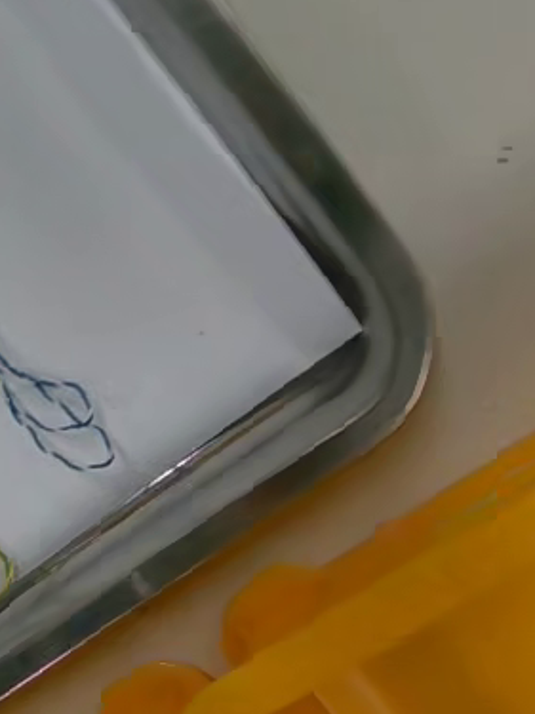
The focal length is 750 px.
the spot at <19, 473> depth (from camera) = 25.2 centimetres
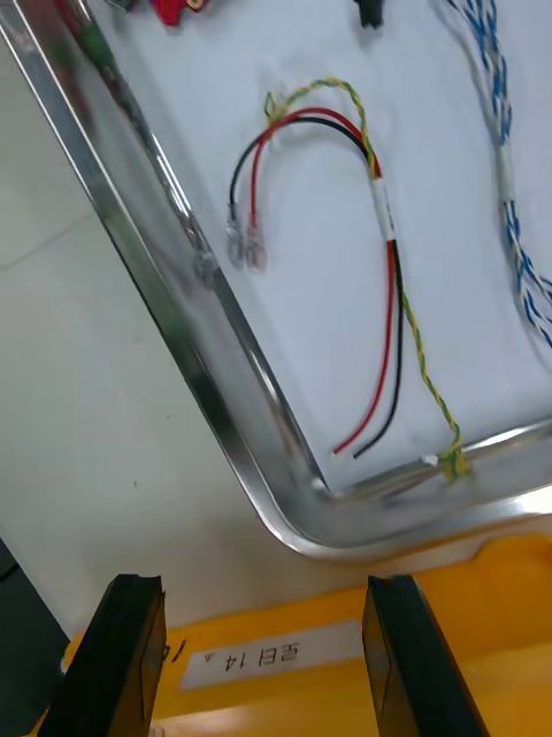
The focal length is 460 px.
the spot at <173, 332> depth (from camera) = 17.4 centimetres
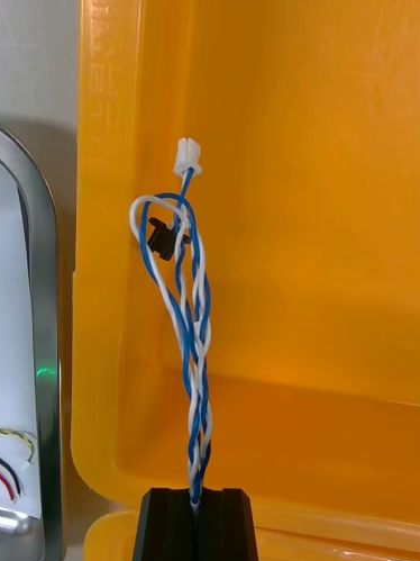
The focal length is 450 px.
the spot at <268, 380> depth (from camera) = 21.3 centimetres
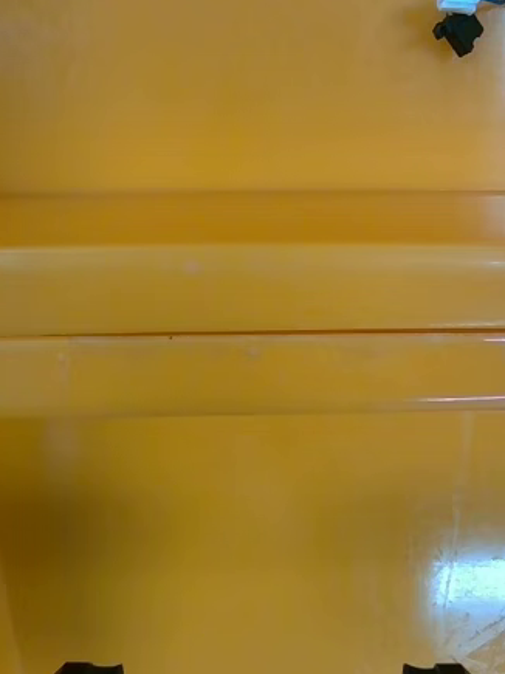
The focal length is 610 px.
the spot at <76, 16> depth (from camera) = 15.0 centimetres
